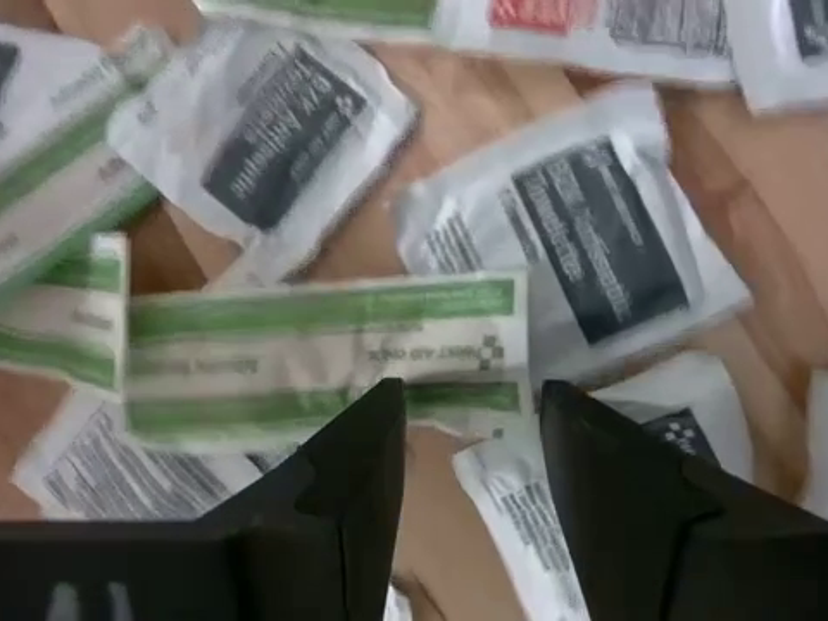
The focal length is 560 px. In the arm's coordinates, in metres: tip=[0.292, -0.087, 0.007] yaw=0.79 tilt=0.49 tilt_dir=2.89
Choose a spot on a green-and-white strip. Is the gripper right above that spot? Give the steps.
Green-and-white strip: pixel (49, 190)
Going straight down, the gripper lands at: (487, 411)
Gap right in the image ≈ -0.102 m
Gap up in the image ≈ 0.050 m
Image right, in the arm's axes = (cos(yaw), sin(yaw)) = (cos(0.79), sin(0.79)) = (0.704, 0.710)
Image up, in the arm's axes = (-sin(yaw), cos(yaw)) = (-0.710, 0.704)
Move = gap right · image right + gap up · image up = -0.102 · (0.704, 0.710) + 0.050 · (-0.710, 0.704) = (-0.107, -0.037) m
New position = tip + move = (0.292, -0.087) + (-0.107, -0.037) = (0.185, -0.124) m
Distance to move = √((-0.107)² + (-0.037)²) = 0.113 m
Lined up (within 0.02 m)? 0.113 ≥ 0.02, so no
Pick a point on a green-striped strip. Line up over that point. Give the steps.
Green-striped strip: pixel (176, 318)
Going straight down, the gripper lands at: (487, 411)
Gap right in the image ≈ -0.069 m
Gap up in the image ≈ 0.019 m
Image right, in the arm's axes = (cos(yaw), sin(yaw)) = (cos(0.79), sin(0.79)) = (0.704, 0.710)
Image up, in the arm's axes = (-sin(yaw), cos(yaw)) = (-0.710, 0.704)
Move = gap right · image right + gap up · image up = -0.069 · (0.704, 0.710) + 0.019 · (-0.710, 0.704) = (-0.062, -0.036) m
New position = tip + move = (0.292, -0.087) + (-0.062, -0.036) = (0.230, -0.123) m
Distance to move = √((-0.062)² + (-0.036)²) = 0.072 m
Lined up before moving (within 0.02 m)? 0.072 ≥ 0.02, so no
